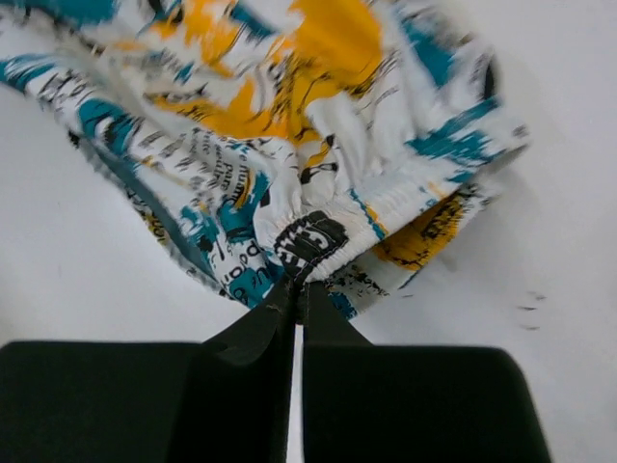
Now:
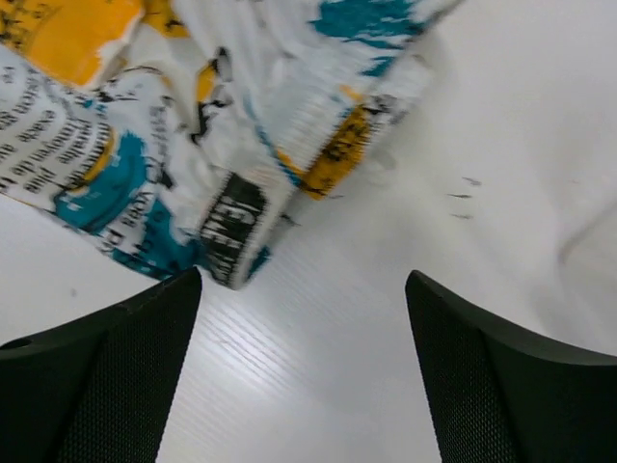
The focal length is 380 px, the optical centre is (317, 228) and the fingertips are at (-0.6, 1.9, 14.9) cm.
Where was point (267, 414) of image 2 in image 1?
out of view
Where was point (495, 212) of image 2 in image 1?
[561, 327]
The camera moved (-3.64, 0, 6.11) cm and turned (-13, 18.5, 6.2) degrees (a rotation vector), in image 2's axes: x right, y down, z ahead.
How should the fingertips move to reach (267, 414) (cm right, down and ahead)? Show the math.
Same point in image 1: out of view, so can't triangulate
Depth ≈ 26.3 cm
Right of the camera = (x − centre x) × depth ÷ focal length = (267 − 317) × 26.3 ÷ 380 = -3.5 cm
Down from the camera = (y − centre y) × depth ÷ focal length = (414 − 228) × 26.3 ÷ 380 = 12.9 cm
Offset = (right, down, depth) − fingertips = (-3.5, 12.9, 26.3) − (-0.6, 1.9, 14.9) = (-2.9, 11.0, 11.4) cm
Is that point where the fingertips would close? no
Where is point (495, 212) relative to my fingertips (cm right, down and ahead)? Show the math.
Same point in image 1: (561, 327)
Lens distortion: small
Corrected for the turn = (561, 327) rotated by (13, -18.5, -6.2) degrees = (413, 215)
Shift in x = 413 − 495 = -82 px
Pixels from centre = 413 − 317 = 96 px
Depth = (focal length × move right − pixels from centre × move ahead) ÷ shift = (380 × (-3.64) − 96 × 6.11) ÷ (-82) = (-1383.2 − 586.56) ÷ (-82) = -1969.76 ÷ (-82) = 24.0 cm
Right of the camera = (x − centre x) × depth ÷ focal length = (495 − 317) × 24.0 ÷ 380 = 11.2 cm
Down from the camera = (y − centre y) × depth ÷ focal length = (212 − 228) × 24.0 ÷ 380 = -1.0 cm
Offset = (right, down, depth) − fingertips = (11.2, -1.0, 24.0) − (-0.6, 1.9, 14.9) = (11.8, -2.9, 9.1) cm
Is that point where the fingertips would close? no
